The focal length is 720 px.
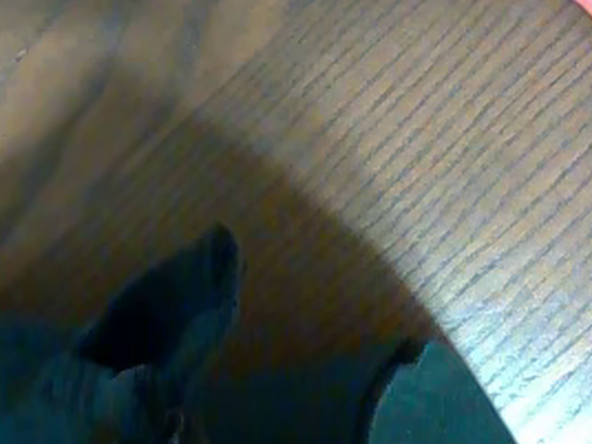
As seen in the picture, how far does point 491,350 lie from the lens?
8.40 inches

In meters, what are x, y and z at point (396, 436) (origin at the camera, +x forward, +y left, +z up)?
(0.212, -0.027, -0.060)

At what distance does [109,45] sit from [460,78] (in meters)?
0.098

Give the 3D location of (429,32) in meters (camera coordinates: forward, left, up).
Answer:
(0.203, -0.034, 0.051)

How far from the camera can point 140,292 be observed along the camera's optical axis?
209 mm

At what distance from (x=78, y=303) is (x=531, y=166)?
13.3 centimetres

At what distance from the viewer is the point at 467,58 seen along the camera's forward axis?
20.4 cm

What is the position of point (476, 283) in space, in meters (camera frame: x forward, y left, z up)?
(0.211, -0.047, -0.017)

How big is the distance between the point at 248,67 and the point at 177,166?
35 millimetres

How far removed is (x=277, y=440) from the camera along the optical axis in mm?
211

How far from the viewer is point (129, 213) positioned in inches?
8.18

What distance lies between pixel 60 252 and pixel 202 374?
5.6 cm

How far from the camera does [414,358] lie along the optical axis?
21.1 cm

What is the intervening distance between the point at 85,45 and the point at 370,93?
0.082m

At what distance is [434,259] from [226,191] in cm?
6.0

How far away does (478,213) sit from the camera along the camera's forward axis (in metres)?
0.209

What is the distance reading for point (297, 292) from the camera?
0.211 meters

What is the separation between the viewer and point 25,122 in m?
0.205
